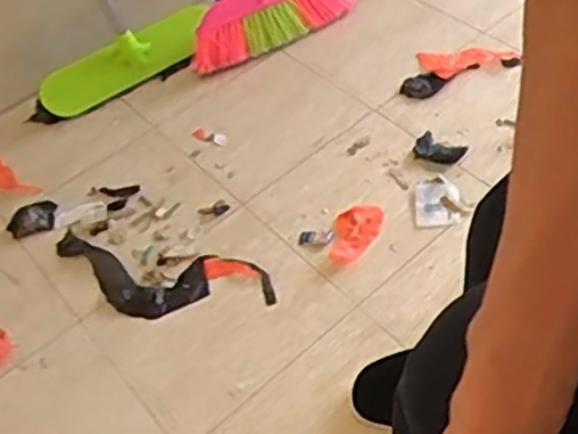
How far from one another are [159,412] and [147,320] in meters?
0.15

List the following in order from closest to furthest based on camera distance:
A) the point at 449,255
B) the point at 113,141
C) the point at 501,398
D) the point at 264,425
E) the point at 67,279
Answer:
the point at 501,398 → the point at 264,425 → the point at 449,255 → the point at 67,279 → the point at 113,141

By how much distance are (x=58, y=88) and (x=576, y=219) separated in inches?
49.11

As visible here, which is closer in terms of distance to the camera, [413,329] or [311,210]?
[413,329]

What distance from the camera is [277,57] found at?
1.52 m

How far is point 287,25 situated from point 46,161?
20.54 inches

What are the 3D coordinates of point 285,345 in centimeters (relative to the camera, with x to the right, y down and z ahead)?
(-0.1, 17.7, 107.7)

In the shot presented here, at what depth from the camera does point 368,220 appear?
46.89 inches

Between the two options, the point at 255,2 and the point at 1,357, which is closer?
the point at 1,357

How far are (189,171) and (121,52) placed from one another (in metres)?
0.30

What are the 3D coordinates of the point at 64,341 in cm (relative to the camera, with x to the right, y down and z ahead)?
(-29.9, 16.7, 112.9)

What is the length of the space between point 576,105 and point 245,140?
1104 mm

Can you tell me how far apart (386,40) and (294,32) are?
0.20 m

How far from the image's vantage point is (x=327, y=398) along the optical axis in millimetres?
1007

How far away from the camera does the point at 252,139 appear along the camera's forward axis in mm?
1366

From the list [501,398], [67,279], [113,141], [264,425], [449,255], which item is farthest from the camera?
[113,141]

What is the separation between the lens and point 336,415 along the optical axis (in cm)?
99.1

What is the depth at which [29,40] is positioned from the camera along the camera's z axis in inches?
57.10

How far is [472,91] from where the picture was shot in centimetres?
132.6

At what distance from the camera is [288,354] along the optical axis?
106.7 cm

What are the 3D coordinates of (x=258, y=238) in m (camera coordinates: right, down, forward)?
(-0.043, 0.033, 1.211)

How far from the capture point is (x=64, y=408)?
1.06 meters

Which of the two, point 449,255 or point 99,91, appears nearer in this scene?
point 449,255
